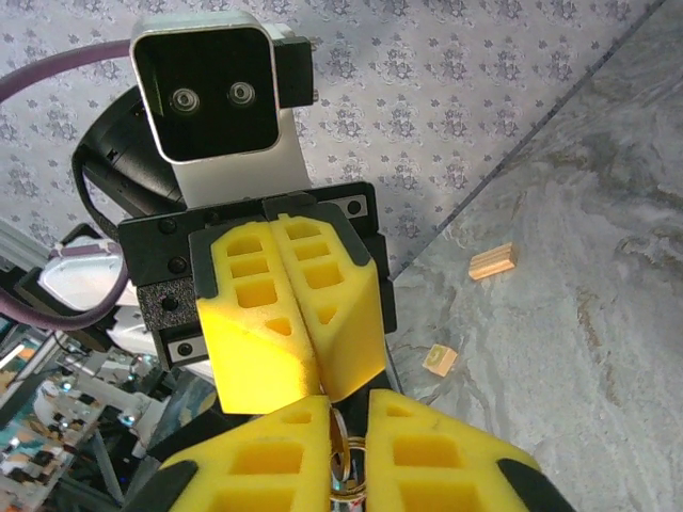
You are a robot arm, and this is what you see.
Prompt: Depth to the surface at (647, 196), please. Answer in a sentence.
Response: That's 15.5 in.

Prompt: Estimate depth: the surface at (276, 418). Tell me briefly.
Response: Roughly 3.1 in from the viewpoint.

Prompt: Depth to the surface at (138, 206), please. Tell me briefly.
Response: About 8.2 in.

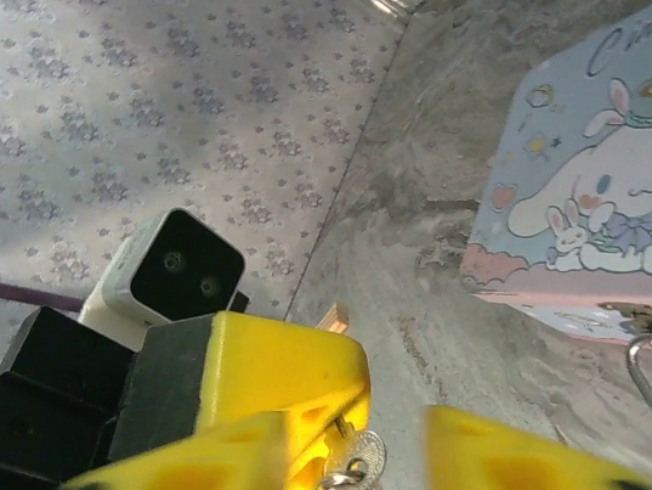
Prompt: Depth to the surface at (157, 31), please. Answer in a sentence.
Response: That's 27.0 in.

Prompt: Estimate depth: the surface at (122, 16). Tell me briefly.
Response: Roughly 26.4 in from the viewpoint.

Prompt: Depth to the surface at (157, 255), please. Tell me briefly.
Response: About 7.1 in.

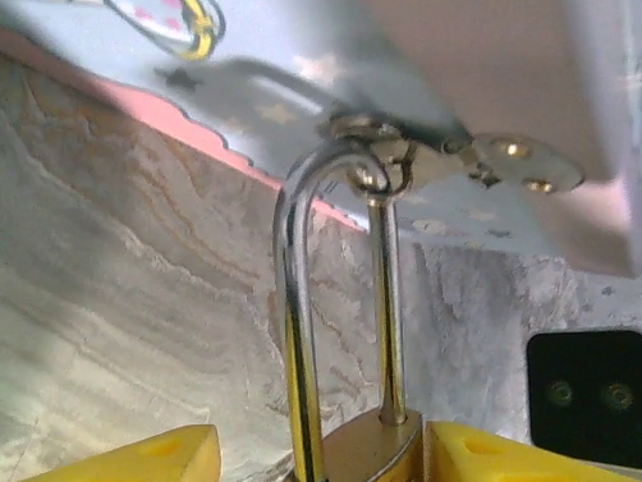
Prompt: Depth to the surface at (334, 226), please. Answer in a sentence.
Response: That's 5.7 in.

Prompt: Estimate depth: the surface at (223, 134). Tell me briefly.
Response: Roughly 3.6 in from the viewpoint.

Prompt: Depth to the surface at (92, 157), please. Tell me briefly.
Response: About 3.3 in.

